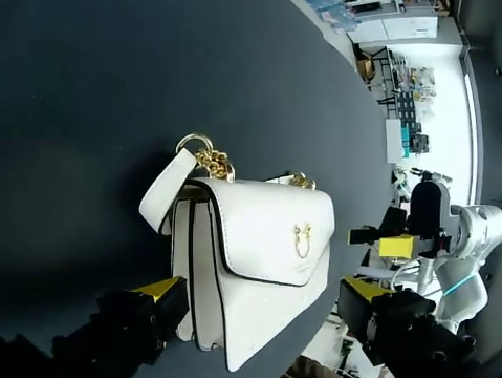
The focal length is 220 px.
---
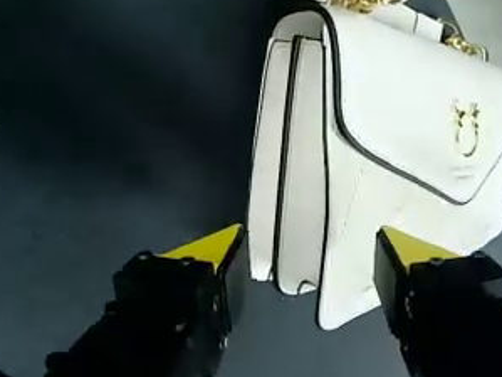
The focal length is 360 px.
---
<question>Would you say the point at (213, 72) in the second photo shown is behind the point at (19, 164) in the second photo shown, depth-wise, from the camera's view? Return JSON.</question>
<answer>{"estimate": true}</answer>
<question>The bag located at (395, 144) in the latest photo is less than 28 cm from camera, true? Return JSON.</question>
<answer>{"estimate": true}</answer>
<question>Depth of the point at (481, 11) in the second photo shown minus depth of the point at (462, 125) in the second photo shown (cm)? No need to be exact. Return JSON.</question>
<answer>{"estimate_cm": 150}</answer>
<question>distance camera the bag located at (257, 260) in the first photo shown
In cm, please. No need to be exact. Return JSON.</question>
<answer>{"estimate_cm": 15}</answer>
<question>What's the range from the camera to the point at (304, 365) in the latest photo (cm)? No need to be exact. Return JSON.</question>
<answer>{"estimate_cm": 25}</answer>
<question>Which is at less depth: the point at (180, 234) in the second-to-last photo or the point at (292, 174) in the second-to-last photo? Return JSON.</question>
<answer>{"estimate": "point at (180, 234) in the second-to-last photo"}</answer>
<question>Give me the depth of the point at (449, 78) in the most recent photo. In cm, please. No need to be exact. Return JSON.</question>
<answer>{"estimate_cm": 16}</answer>
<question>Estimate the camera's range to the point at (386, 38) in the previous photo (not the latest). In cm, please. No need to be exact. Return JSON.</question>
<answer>{"estimate_cm": 313}</answer>
